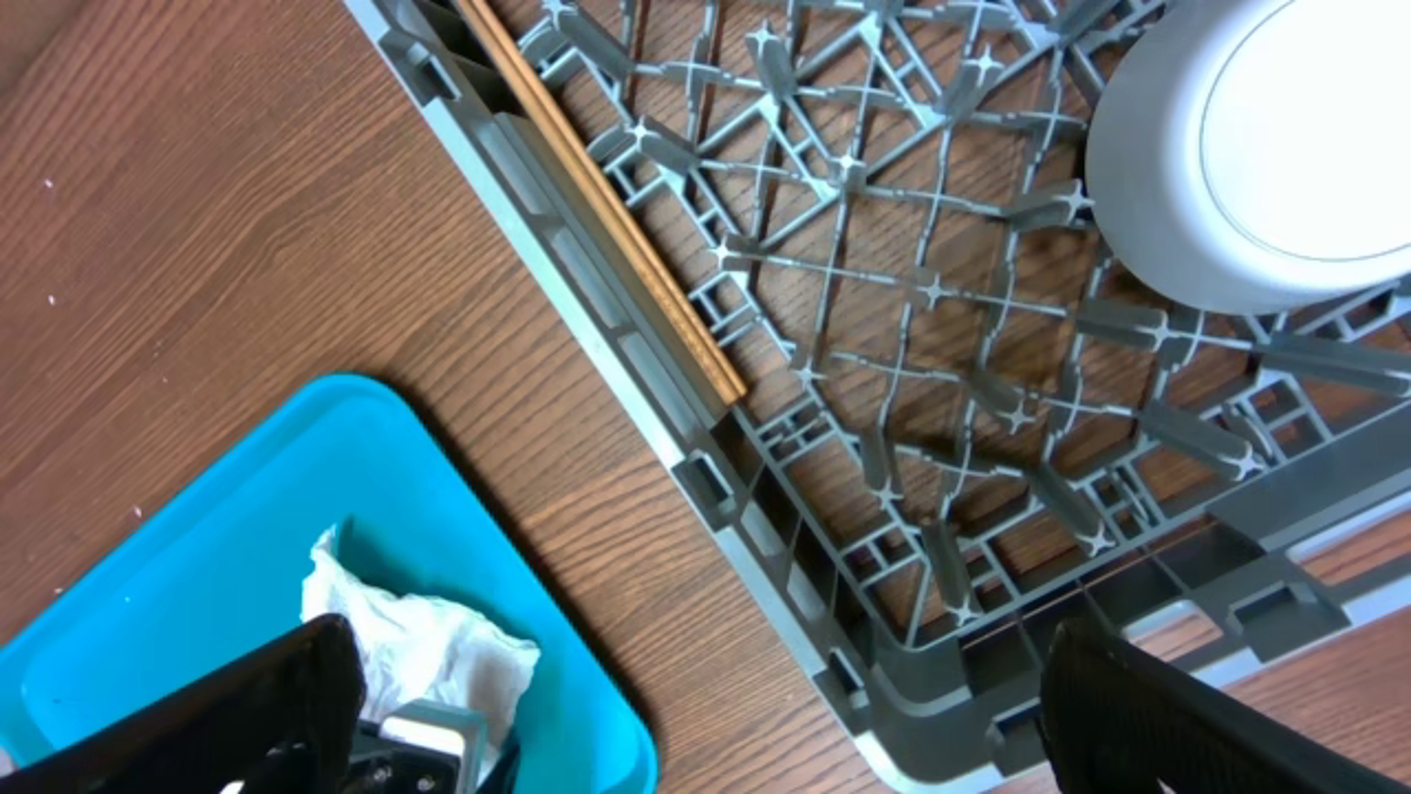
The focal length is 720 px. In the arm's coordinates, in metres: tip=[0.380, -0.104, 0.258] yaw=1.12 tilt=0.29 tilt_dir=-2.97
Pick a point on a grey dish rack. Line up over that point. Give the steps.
Grey dish rack: at (922, 680)
Spot straight below the gripper: (795, 365)
Error right in the picture ≈ 0.063 m
Error up in the picture ≈ -0.134 m
Picture right, in the arm's axes = (cos(yaw), sin(yaw)) = (cos(1.12), sin(1.12)) = (0.436, 0.900)
Picture up, in the arm's axes = (-sin(yaw), cos(yaw)) = (-0.900, 0.436)
Move = error right * picture right + error up * picture up = 0.063 * (0.436, 0.900) + (-0.134) * (-0.900, 0.436) = (0.148, -0.002) m
Target = tip + move = (0.380, -0.104) + (0.148, -0.002) = (0.528, -0.106) m
Distance to move = sqrt(0.148^2 + (-0.002)^2) = 0.148 m
Lined up before the move (within 0.02 m)? 0.148 >= 0.02, so no
